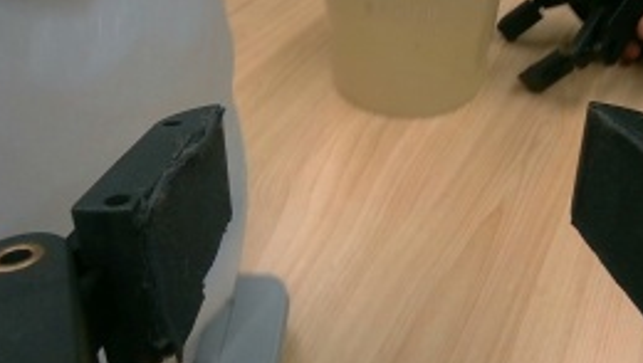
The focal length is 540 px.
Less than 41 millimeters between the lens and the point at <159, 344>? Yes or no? no
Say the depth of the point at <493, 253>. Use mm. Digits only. 336
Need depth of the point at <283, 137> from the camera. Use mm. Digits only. 425
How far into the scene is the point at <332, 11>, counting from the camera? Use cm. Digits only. 39.9
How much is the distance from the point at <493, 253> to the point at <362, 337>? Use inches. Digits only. 4.0
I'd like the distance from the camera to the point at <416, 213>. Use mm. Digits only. 362
